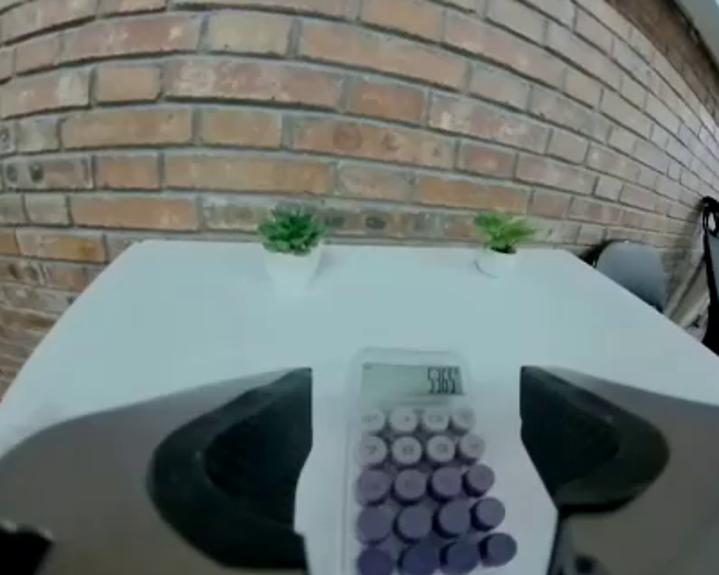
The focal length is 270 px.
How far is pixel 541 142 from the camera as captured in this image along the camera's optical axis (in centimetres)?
35.2

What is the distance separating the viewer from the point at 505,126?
333 mm

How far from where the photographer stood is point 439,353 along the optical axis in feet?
0.826

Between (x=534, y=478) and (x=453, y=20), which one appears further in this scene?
(x=453, y=20)

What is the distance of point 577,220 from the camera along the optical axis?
1.488ft

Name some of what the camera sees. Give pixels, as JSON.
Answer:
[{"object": "calculator", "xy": [421, 475]}]

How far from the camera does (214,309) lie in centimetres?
27.5

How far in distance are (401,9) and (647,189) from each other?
76.0cm

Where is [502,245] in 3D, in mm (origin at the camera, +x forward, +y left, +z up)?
(340, -199, 56)

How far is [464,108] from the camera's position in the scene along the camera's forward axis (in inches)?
12.36

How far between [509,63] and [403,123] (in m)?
0.197

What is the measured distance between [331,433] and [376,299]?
0.526ft

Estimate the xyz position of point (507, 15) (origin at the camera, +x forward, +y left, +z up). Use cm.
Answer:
(23.1, -19.7, 39.3)

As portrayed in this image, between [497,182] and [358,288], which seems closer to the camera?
[358,288]

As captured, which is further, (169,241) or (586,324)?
(169,241)

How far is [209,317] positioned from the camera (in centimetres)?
26.5

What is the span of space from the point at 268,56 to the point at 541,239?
568 millimetres

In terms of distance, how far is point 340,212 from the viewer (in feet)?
1.265
